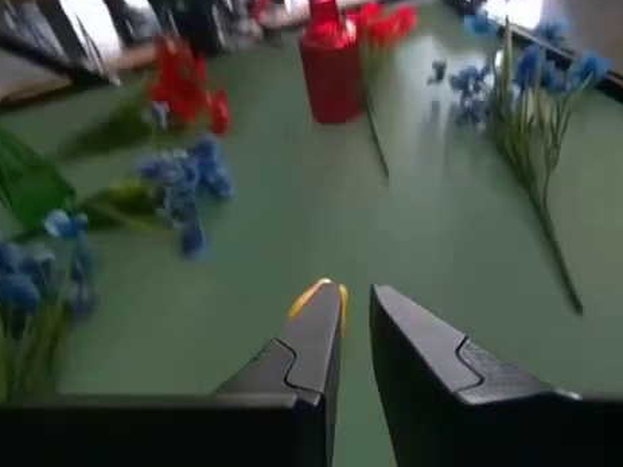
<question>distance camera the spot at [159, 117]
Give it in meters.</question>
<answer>About 0.47 m from the camera.</answer>
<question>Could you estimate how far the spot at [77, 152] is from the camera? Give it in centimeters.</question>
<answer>The depth is 52 cm.</answer>
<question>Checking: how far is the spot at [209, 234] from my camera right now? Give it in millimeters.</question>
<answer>Maybe 380 mm.</answer>
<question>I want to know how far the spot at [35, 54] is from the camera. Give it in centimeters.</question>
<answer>Maybe 54 cm.</answer>
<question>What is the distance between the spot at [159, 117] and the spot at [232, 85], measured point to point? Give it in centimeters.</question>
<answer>Approximately 14 cm.</answer>
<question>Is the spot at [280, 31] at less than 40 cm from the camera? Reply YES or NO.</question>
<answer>NO.</answer>
